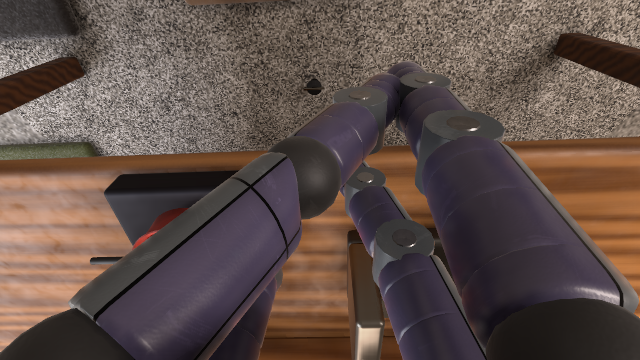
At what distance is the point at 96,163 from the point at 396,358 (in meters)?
0.64

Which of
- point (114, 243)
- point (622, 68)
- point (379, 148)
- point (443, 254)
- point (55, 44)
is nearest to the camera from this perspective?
point (379, 148)

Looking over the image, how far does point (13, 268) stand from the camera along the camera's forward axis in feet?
1.82

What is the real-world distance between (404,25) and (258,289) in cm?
116.6

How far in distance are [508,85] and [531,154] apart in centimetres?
91.5

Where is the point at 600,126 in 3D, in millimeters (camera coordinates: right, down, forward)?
(1136, -217, 1254)

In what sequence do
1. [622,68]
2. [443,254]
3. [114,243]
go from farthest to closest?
[622,68], [114,243], [443,254]

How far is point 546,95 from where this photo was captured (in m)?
1.18

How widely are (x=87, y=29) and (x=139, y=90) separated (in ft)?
0.78

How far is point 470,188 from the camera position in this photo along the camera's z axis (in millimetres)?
65

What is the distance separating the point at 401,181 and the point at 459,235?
0.39 meters

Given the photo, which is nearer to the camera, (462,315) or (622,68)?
(462,315)

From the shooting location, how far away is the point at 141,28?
3.474 ft

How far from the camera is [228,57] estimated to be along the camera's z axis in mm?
1111

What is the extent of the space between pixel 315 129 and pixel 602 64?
1.19 m

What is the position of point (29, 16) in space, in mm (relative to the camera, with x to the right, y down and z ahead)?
(-926, -521, 987)

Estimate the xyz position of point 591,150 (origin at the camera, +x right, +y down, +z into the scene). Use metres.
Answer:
(0.363, -0.039, 0.414)

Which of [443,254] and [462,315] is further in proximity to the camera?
[443,254]

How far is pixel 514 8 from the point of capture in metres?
1.02

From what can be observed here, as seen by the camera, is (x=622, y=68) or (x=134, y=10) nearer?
(x=622, y=68)

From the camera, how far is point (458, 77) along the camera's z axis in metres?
1.15

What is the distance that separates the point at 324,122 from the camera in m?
0.09

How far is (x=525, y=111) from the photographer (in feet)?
4.00
